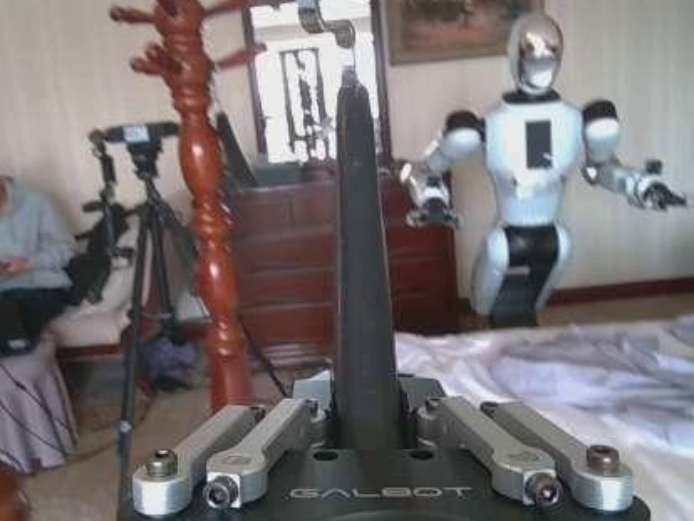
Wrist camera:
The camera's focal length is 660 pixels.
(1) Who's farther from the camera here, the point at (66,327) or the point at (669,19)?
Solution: The point at (669,19).
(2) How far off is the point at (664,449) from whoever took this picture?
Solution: 1.17 meters.
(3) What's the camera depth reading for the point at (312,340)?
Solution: 3.29 meters.
